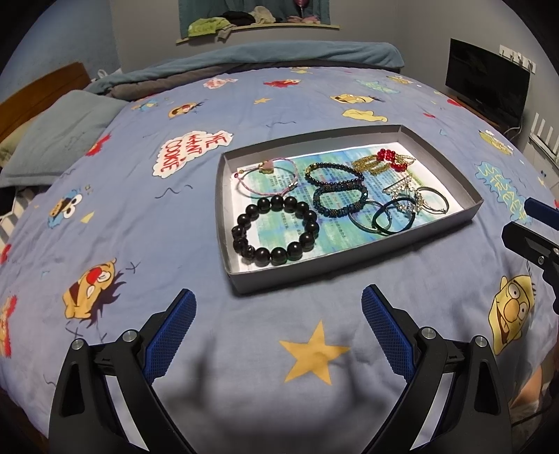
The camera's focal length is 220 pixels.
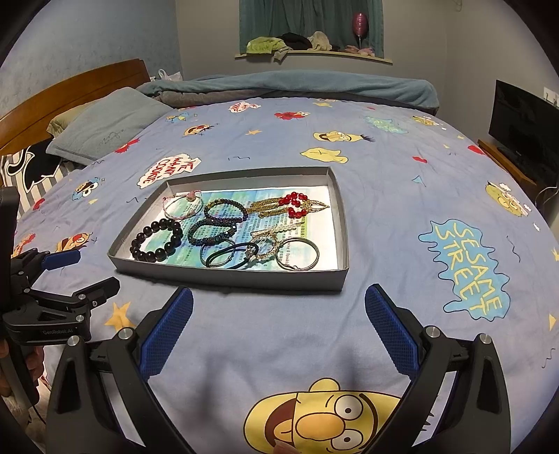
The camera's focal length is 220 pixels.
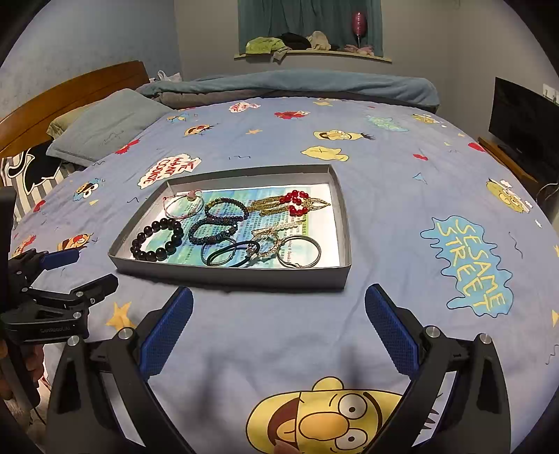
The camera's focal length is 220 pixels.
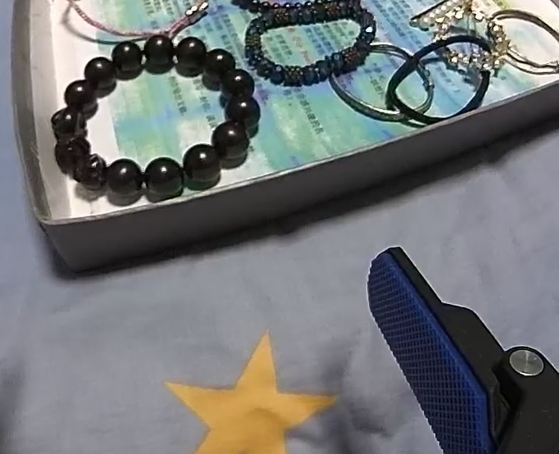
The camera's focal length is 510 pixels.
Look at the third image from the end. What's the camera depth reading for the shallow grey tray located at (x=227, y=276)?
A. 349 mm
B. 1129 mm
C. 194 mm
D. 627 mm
C.
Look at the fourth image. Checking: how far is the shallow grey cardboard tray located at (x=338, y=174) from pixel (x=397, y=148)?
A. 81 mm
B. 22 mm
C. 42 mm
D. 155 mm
B.
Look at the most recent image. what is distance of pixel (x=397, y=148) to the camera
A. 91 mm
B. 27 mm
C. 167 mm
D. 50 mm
C.
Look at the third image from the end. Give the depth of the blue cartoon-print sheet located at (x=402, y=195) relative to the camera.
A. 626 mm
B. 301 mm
B.
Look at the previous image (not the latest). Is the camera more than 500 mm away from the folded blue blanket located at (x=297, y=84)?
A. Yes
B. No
A.
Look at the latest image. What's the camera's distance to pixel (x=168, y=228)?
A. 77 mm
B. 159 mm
B.
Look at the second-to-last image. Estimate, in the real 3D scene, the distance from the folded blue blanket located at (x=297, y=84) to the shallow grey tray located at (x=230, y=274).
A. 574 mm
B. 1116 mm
B.
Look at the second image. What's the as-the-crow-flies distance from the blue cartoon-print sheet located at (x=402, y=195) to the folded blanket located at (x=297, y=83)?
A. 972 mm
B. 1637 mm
A.
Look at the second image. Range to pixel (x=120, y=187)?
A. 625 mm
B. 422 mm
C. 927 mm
B.
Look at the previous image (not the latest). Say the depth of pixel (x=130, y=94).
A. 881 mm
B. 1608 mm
A.
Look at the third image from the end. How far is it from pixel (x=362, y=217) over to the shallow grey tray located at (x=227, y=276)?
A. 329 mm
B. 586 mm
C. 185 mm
C.
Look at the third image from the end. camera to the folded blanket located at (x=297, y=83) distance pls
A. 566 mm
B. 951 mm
B.
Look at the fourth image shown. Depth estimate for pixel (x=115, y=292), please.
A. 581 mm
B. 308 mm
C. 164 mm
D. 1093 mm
C.
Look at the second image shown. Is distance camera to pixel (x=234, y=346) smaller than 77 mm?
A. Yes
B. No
B.
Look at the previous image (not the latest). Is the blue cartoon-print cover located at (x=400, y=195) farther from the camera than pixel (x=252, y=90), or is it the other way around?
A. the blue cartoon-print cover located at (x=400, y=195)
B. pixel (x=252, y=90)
B.
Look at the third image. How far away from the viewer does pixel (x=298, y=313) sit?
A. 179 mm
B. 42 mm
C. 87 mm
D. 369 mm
A.
